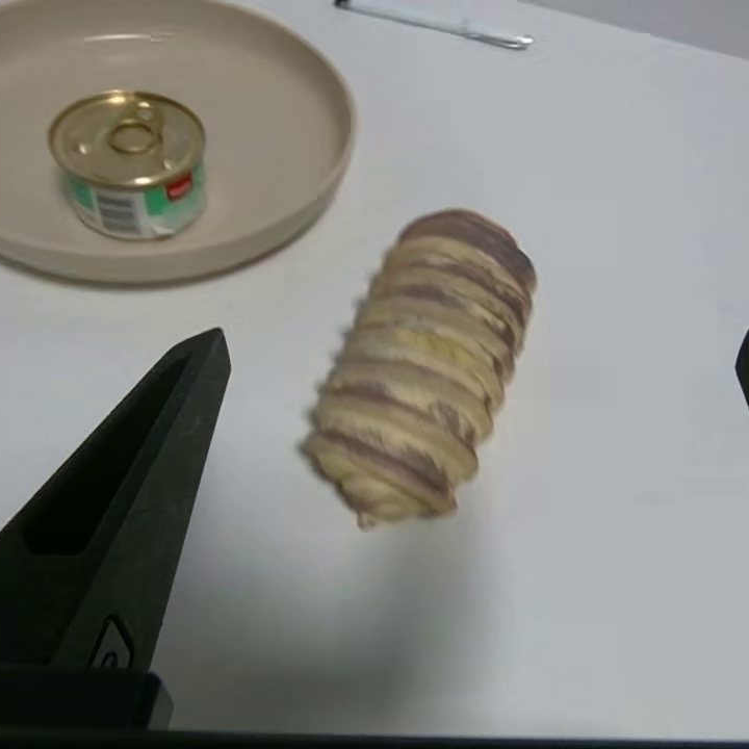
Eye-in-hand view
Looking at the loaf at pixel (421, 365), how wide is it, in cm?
7
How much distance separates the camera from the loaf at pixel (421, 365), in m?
0.25
